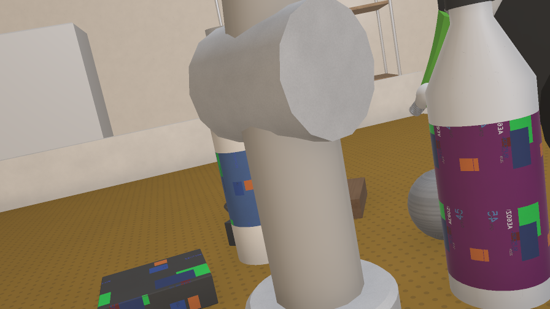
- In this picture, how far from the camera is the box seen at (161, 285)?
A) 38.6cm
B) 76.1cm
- A
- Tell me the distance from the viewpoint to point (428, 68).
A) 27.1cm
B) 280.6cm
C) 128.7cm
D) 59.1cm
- D
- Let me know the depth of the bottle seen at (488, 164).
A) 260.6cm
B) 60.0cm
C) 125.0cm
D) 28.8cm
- D
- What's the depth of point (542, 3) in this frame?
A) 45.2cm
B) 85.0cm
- B
